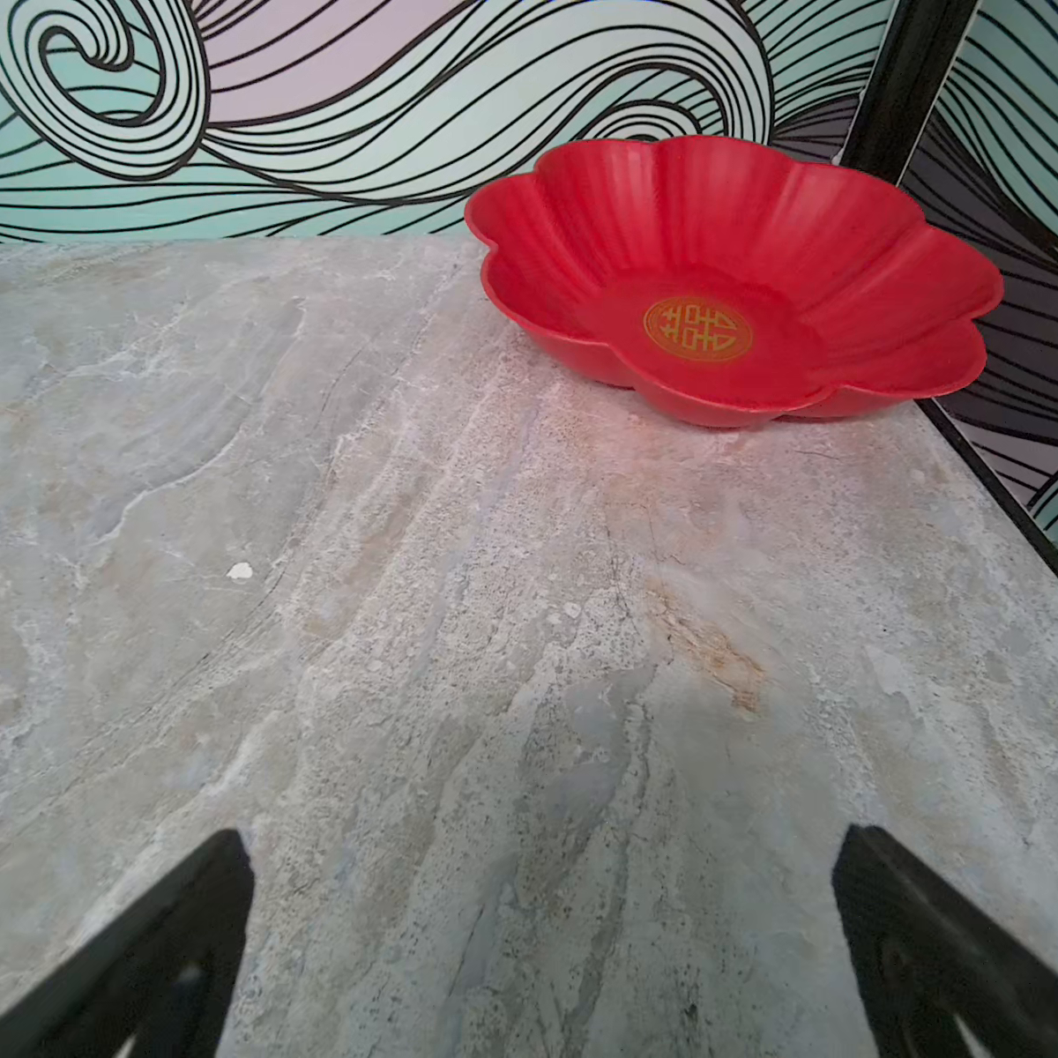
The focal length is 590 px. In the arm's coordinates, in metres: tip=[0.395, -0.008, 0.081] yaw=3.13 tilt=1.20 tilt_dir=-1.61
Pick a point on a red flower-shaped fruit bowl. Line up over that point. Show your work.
Red flower-shaped fruit bowl: pixel (739, 280)
Going straight down, the gripper lands at: (519, 949)
Gap right in the image ~ 0.130 m
Gap up in the image ~ 0.326 m
Image right, in the arm's axes = (cos(yaw), sin(yaw)) = (cos(3.13), sin(3.13)) = (-1.000, 0.012)
Image up, in the arm's axes = (-sin(yaw), cos(yaw)) = (-0.012, -1.000)
Move = gap right * image right + gap up * image up = 0.130 * (-1.000, 0.012) + 0.326 * (-0.012, -1.000) = (-0.134, -0.324) m
New position = tip + move = (0.395, -0.008) + (-0.134, -0.324) = (0.261, -0.332) m
Distance to move = sqrt((-0.134)**2 + (-0.324)**2) = 0.351 m
Lined up before moving (within 0.02 m)? 0.351 >= 0.02, so no
